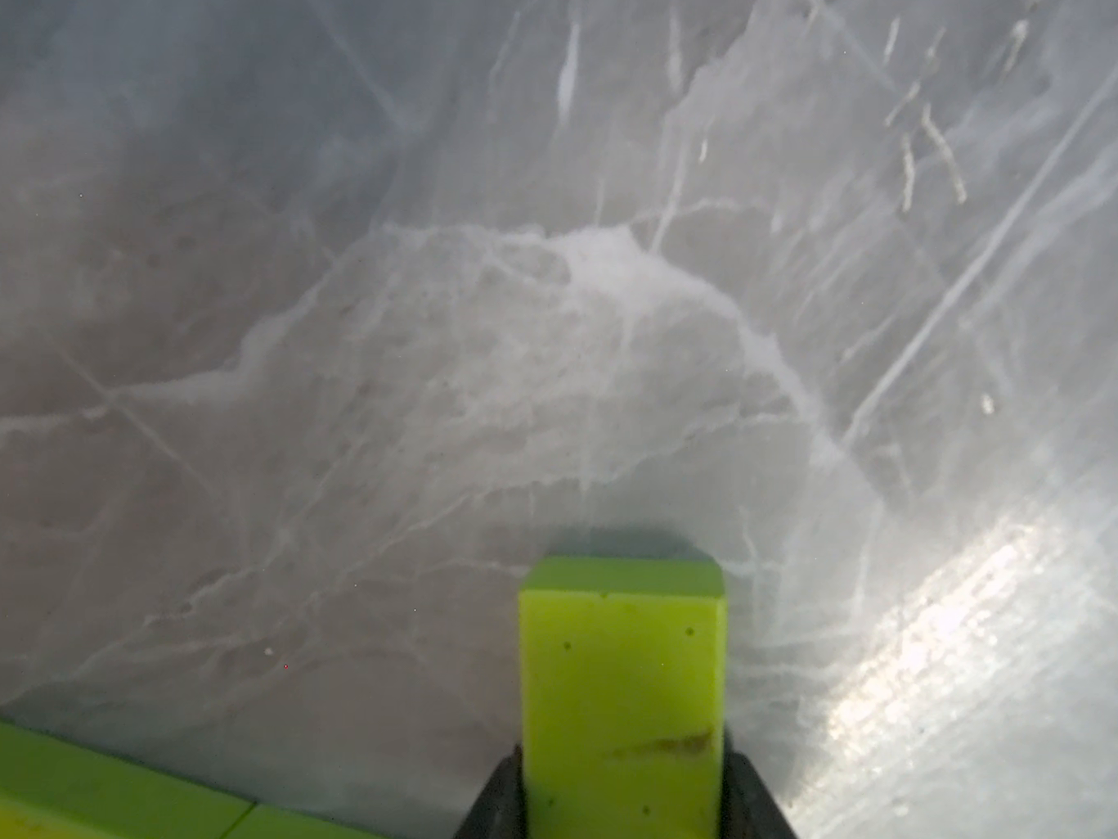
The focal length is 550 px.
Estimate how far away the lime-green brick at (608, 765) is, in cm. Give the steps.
Real size: about 3.0 cm
Opposite edges: (523, 765), (721, 765)
Size in pixels = 721 - 523 = 198 px
Distance from the camera = focal length * real size / size in pixels = 550 * 3.0 / 198 = 8.3 cm
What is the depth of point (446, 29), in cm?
7.9
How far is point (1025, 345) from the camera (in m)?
0.078
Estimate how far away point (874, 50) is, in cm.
7.4
